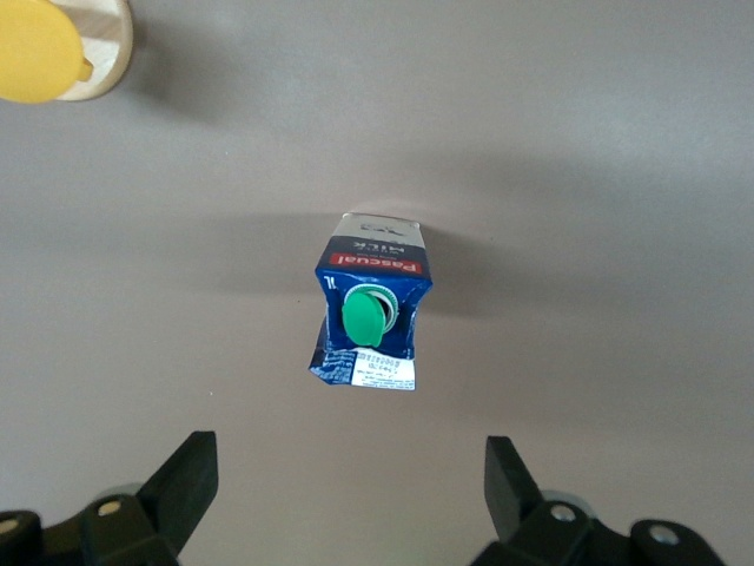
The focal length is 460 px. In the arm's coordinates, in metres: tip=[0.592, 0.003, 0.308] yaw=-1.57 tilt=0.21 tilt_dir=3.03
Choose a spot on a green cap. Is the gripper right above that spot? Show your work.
Green cap: at (365, 321)
Where the gripper would land: (366, 345)
Offset right in the image ≈ 0.000 m
Offset up in the image ≈ 0.014 m
Image right, in the arm's axes = (cos(yaw), sin(yaw)) = (cos(-1.57), sin(-1.57)) = (0.001, -1.000)
Image up, in the arm's axes = (-sin(yaw), cos(yaw)) = (1.000, 0.001)
Move = offset right * image right + offset up * image up = 0.000 * (0.001, -1.000) + 0.014 * (1.000, 0.001) = (0.014, 0.000) m
Target = tip + move = (0.592, 0.003) + (0.014, 0.000) = (0.606, 0.003) m
Distance to move = sqrt(0.014^2 + 0.000^2) = 0.014 m
Lined up (within 0.02 m)? 0.014 < 0.02, so yes
